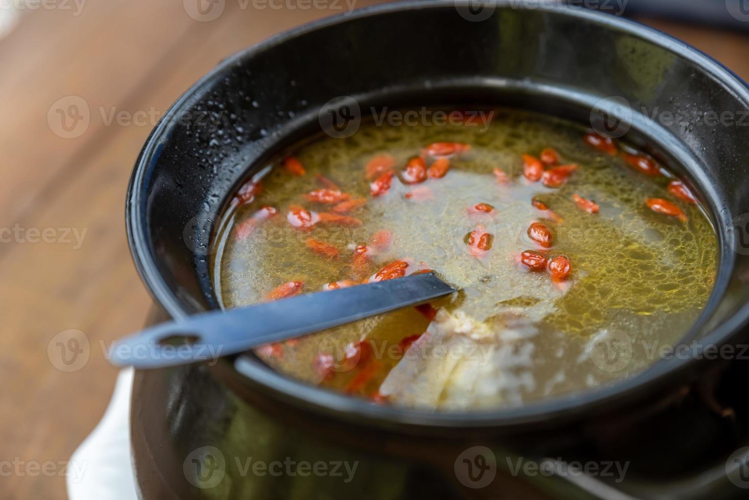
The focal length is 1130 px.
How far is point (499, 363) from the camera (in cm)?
40.6
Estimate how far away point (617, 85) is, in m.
0.497
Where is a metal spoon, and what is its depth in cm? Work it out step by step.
Location: (270, 323)
Opposite edges: (108, 356), (446, 284)
Span in the image = √((446 − 108)² + (356 − 284)²) = 346 px
True span ≈ 11.0 cm
Depth = focal length × true span ÷ span in the image = 1130 × 11.0 ÷ 346 = 35.9 cm
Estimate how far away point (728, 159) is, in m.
0.448
